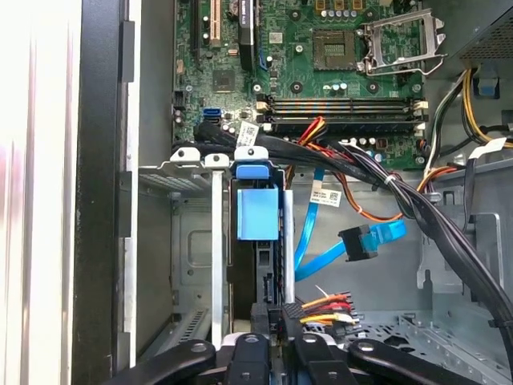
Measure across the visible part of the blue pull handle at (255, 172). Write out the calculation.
Physical size ≈ 1.7 cm
Edge pixels: (235, 172), (268, 172)
Apparent size = 268 - 235 = 33 px
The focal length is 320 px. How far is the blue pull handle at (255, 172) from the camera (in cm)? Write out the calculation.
Depth = focal length * physical size / apparent size = 320 * 1.7 / 33 = 16.5 cm
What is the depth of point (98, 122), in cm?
15.0
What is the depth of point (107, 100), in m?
0.150
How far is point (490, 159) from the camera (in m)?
0.221
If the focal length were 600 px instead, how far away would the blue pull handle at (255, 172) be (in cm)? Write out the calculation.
Depth = focal length * physical size / apparent size = 600 * 1.7 / 33 = 30.9 cm
